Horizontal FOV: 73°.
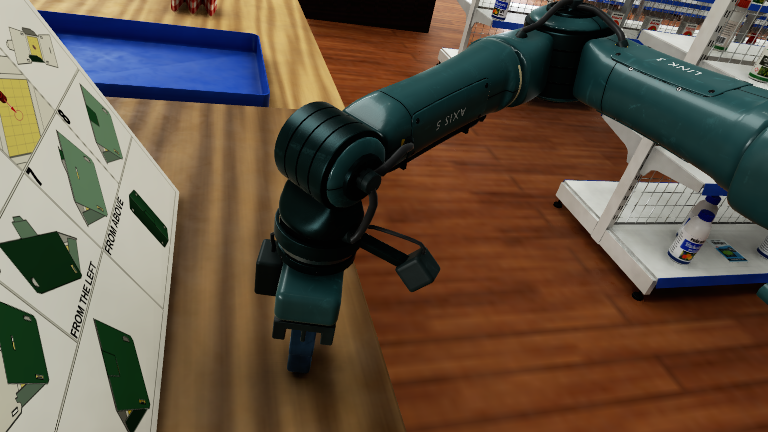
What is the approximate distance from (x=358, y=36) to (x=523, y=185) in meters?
2.25

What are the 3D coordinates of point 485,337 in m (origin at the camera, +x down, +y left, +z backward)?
(0.413, -0.345, -1.757)

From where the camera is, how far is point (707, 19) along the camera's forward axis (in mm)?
1784

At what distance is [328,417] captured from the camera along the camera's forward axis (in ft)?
1.47

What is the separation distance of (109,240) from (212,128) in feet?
1.31

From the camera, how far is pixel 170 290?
530mm

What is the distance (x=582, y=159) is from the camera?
3.11 metres

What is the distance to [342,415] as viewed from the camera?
1.482ft

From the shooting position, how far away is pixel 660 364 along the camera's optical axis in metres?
1.81

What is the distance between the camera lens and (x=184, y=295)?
0.53m

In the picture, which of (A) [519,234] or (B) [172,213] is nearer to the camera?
(B) [172,213]

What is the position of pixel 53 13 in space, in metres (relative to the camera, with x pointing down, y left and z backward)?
(-0.440, 0.717, -1.122)

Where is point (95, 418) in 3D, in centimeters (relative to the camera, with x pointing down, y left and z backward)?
(13.6, 19.3, -34.6)

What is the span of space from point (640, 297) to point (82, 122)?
6.912ft

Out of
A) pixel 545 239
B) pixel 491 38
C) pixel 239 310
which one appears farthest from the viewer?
pixel 545 239

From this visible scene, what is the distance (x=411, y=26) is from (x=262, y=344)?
456.9 centimetres

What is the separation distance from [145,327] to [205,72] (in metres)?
0.81

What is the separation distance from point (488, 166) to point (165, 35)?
192.8 centimetres

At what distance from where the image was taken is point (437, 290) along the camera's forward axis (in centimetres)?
190.5

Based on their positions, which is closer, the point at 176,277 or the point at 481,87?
the point at 481,87

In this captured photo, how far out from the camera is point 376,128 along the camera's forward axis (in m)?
0.37

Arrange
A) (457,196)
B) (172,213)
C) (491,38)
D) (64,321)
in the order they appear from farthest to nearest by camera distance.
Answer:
(457,196) → (172,213) → (491,38) → (64,321)

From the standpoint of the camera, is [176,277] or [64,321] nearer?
[64,321]
